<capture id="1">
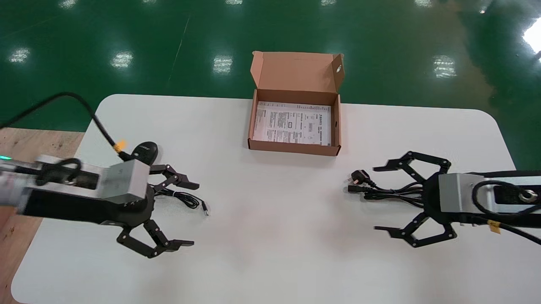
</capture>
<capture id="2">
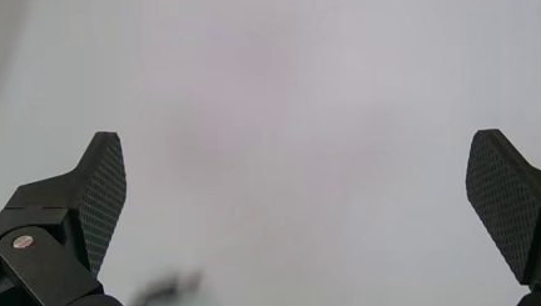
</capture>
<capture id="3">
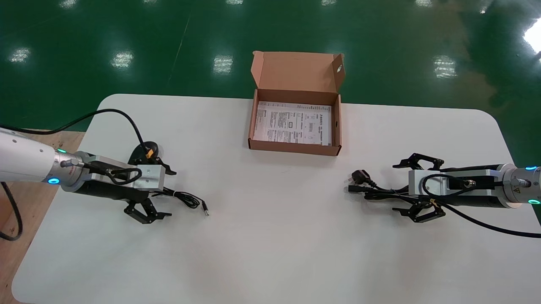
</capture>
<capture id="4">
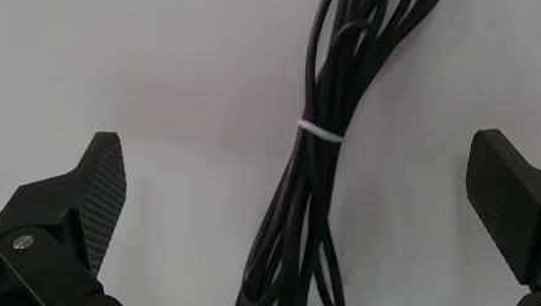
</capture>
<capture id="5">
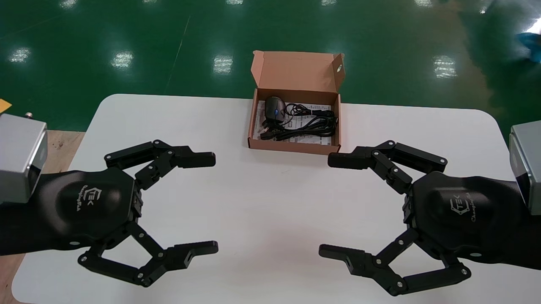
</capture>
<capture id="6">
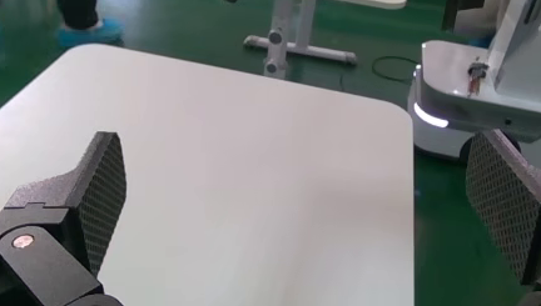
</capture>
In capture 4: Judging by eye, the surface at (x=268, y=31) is 18 cm from the camera.
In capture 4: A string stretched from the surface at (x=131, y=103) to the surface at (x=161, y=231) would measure 5 cm.
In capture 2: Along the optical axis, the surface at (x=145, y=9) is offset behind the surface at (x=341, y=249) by 5 cm.
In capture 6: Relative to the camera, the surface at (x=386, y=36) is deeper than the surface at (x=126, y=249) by 232 cm.
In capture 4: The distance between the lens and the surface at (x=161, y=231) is 20 cm.
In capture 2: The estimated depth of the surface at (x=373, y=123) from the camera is 35 cm.
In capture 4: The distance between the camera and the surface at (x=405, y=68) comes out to 17 cm.
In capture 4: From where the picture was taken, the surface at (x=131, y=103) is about 20 cm away.
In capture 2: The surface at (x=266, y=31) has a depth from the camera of 38 cm.
